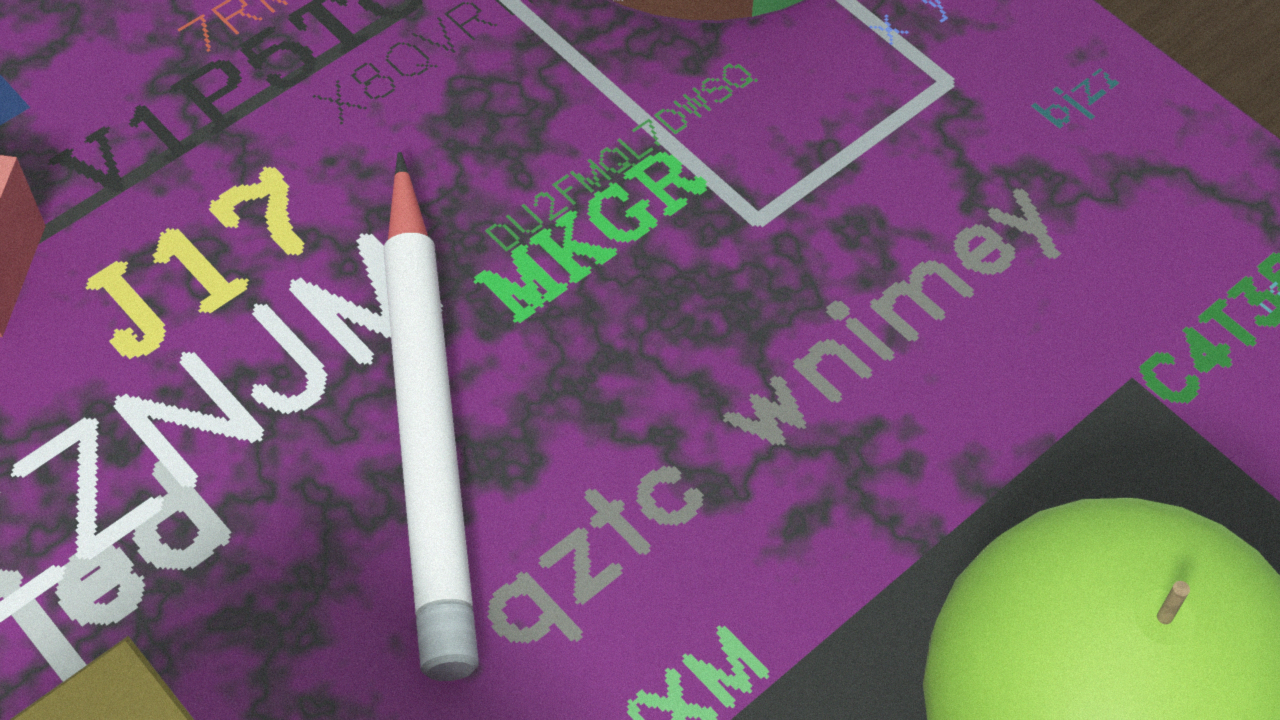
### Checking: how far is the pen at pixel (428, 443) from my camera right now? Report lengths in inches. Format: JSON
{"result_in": 14.4}

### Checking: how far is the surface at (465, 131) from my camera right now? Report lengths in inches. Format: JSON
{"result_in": 16.5}

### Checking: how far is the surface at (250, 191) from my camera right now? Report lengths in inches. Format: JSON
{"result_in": 16.1}

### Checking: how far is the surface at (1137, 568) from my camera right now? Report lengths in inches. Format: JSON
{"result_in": 11.8}

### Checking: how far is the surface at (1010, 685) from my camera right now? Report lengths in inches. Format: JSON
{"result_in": 11.7}

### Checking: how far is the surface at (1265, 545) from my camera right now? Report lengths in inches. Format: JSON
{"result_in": 14.4}

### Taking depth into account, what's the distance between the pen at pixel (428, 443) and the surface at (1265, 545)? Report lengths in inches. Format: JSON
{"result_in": 6.4}

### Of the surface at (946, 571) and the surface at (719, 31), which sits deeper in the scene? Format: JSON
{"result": "surface at (719, 31)"}

